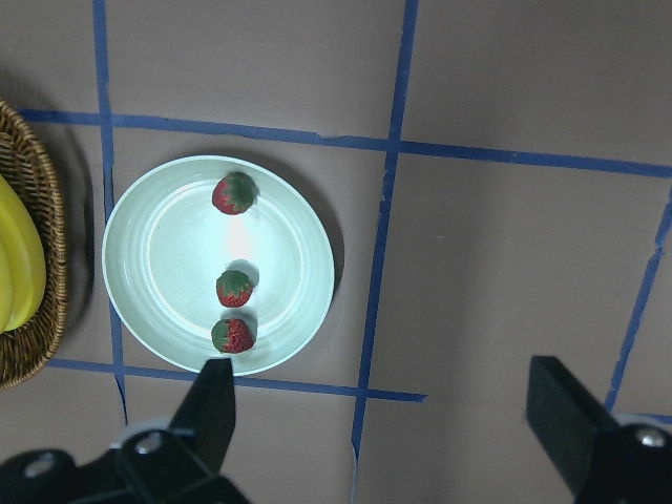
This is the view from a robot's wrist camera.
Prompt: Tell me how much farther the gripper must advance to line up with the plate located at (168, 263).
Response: 0.274 m

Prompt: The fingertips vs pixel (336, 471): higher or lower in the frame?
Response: higher

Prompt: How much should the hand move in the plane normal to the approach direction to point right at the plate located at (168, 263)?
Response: left 0.174 m / down 0.030 m

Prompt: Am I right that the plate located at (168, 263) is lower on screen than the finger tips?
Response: no

